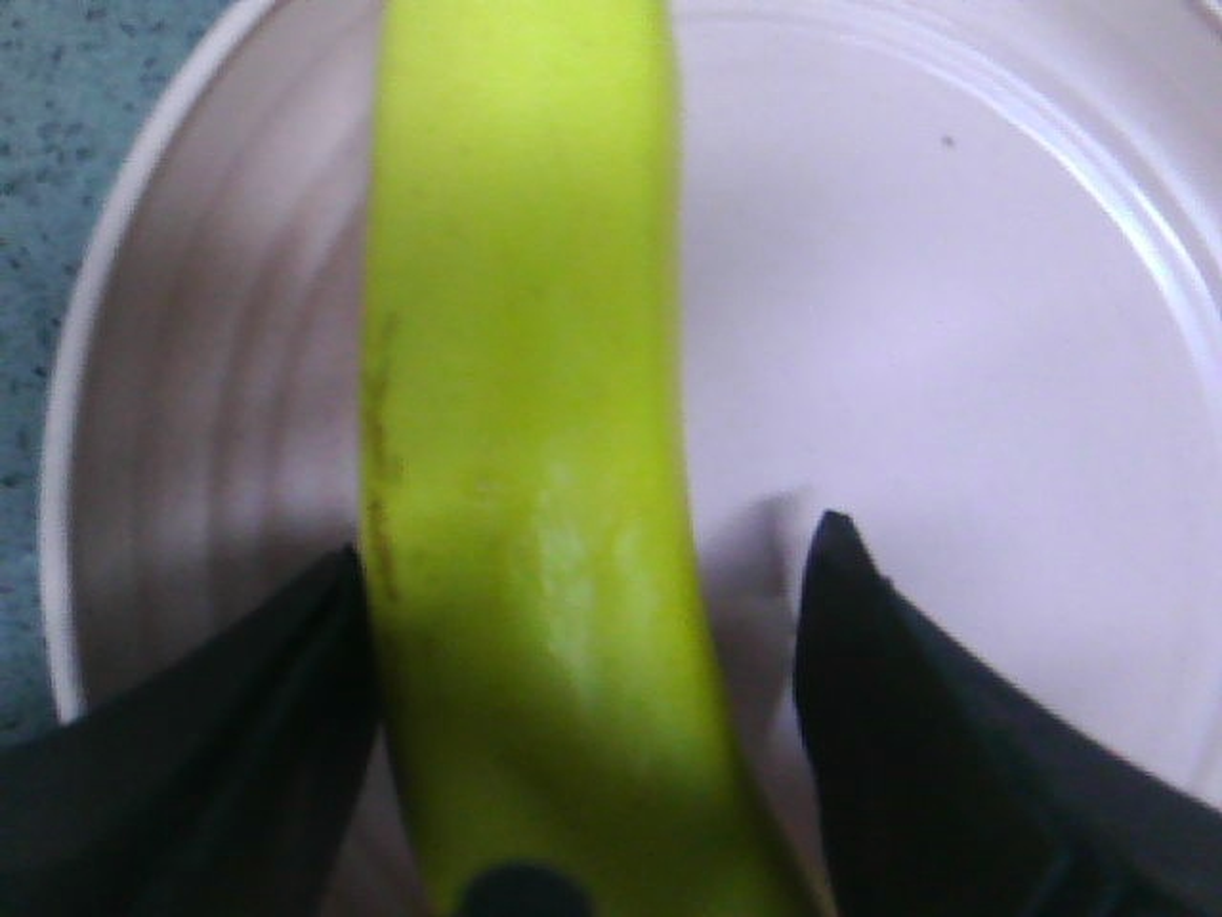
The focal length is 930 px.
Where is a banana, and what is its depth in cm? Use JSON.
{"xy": [562, 736], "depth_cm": 9.9}
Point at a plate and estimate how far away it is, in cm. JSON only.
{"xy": [951, 201], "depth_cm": 15.2}
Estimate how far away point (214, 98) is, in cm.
11.4
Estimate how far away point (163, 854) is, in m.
0.069
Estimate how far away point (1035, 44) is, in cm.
14.5
